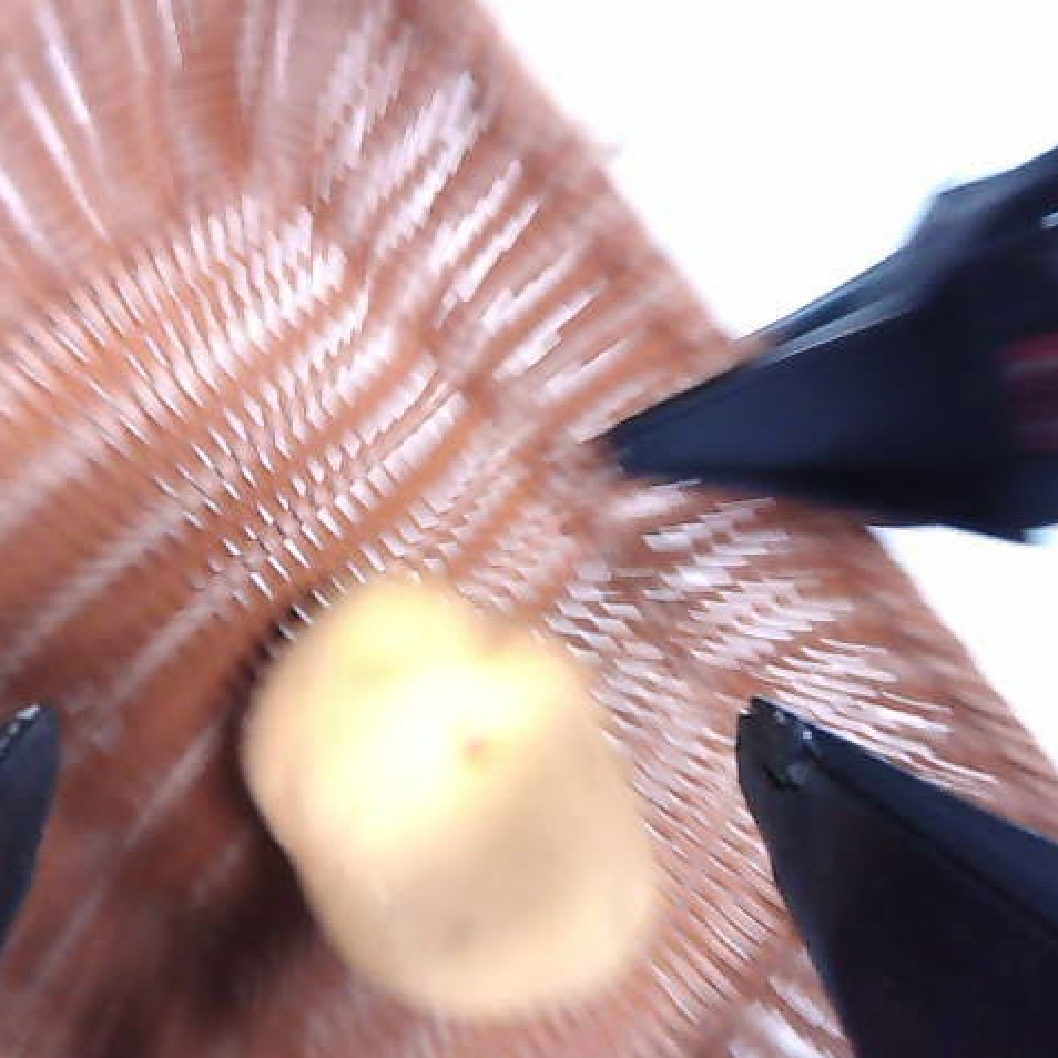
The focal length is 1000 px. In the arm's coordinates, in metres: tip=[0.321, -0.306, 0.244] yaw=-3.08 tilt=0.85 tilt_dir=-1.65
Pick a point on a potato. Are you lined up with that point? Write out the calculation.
Potato: at (442, 855)
Spot straight below the gripper: (360, 814)
Offset right in the picture ≈ 0.015 m
Offset up in the picture ≈ -0.006 m
Picture right, in the arm's axes = (cos(yaw), sin(yaw)) = (cos(-3.08), sin(-3.08)) = (-0.998, -0.062)
Picture up, in the arm's axes = (-sin(yaw), cos(yaw)) = (0.062, -0.998)
Move = offset right × picture right + offset up × picture up = 0.015 × (-0.998, -0.062) + (-0.006) × (0.062, -0.998) = (-0.015, 0.005) m
Target = tip + move = (0.321, -0.306) + (-0.015, 0.005) = (0.306, -0.301) m
Distance to move = √((-0.015)² + 0.005²) = 0.016 m
Lined up (within 0.02 m)? 0.016 < 0.02, so yes
